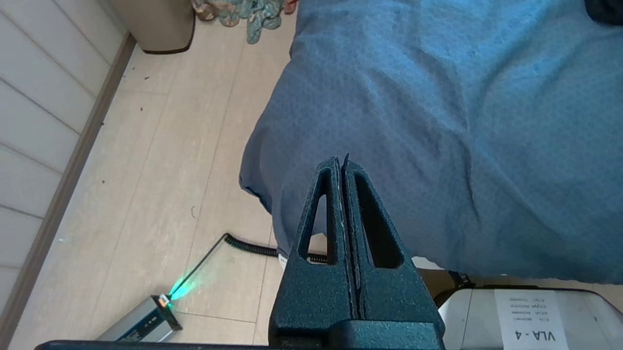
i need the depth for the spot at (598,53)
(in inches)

11.6 in

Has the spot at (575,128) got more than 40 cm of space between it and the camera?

No

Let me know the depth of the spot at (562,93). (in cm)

28.2 cm

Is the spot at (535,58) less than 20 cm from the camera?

No

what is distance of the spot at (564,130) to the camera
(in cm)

27.2 cm

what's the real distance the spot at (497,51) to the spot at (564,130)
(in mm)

94 mm

